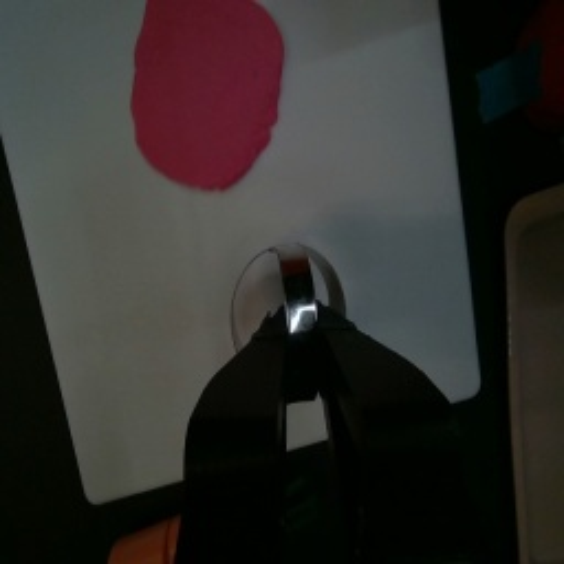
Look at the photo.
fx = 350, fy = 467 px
how far away is the dough located at (210,89) from the camera in this shot
[mm]
208 millimeters
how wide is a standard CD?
A standard CD is 12 cm across.
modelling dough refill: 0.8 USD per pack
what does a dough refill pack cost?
A refill pack costs 0.8 USD.
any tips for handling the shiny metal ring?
Hold it by the band with a light grip so the thin metal doesn't bend.
Which is farther away in this picture, point (391,23) or point (536,499)?
point (536,499)
how far away is the cutter located at (294,296) from the camera in this shot
[mm]
110 millimeters
Distance of point (353,351) from the lens (mm)?
98 millimeters
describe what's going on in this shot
A black gripper is holding a round metal ring over a white board, with a flattened pink piece of dough lying further up. Part of a pale tray shows on the right, and the whole scene is dimly lit.
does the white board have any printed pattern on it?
No, its surface looks plain, with no printed pattern visible.
